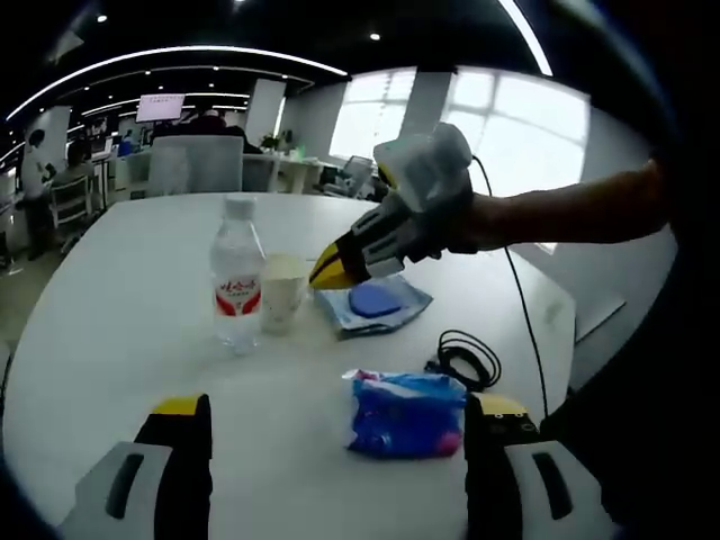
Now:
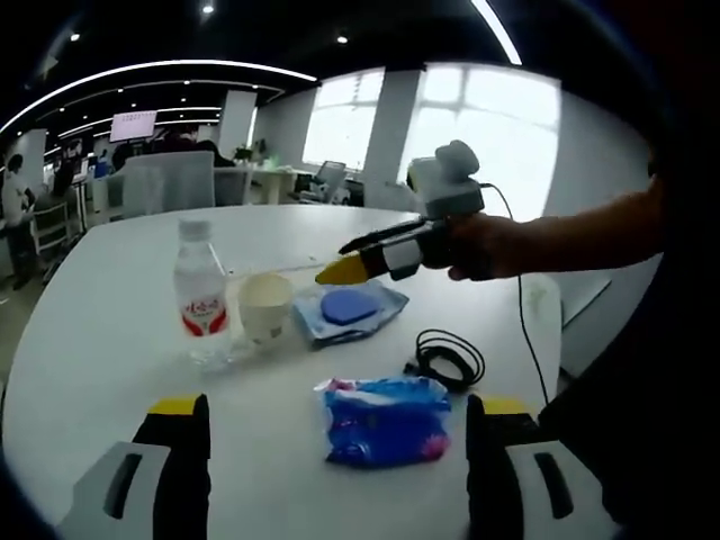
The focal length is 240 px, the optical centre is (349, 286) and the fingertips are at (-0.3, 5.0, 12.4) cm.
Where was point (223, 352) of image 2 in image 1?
[251, 335]
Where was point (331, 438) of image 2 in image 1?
[355, 426]
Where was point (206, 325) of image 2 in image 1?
[240, 305]
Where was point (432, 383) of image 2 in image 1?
[452, 381]
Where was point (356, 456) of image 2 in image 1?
[376, 446]
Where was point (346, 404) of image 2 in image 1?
[373, 394]
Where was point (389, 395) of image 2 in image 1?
[413, 389]
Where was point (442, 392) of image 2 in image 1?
[462, 390]
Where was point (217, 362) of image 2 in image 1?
[244, 345]
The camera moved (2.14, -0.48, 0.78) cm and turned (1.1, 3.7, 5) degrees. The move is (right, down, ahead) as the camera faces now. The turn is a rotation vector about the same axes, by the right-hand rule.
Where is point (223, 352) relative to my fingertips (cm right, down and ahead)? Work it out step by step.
Same point in image 1: (251, 335)
Lens distortion: too large to triangulate
Depth by eye ≈ 23.3 cm
Right of the camera ≈ -14.0 cm
Down from the camera ≈ 7.4 cm
Offset = (right, down, depth) − fingertips = (-14.0, 7.4, 23.3) − (-0.3, 5.0, 12.4) = (-13.7, 2.4, 10.9) cm
Between the fingers? no
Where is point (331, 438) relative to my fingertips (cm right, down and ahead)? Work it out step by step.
Same point in image 1: (355, 426)
Lens distortion: too large to triangulate
Depth by eye ≈ 19.7 cm
Right of the camera ≈ -1.7 cm
Down from the camera ≈ 14.6 cm
Offset = (right, down, depth) − fingertips = (-1.7, 14.6, 19.7) − (-0.3, 5.0, 12.4) = (-1.4, 9.6, 7.3) cm
Between the fingers? no
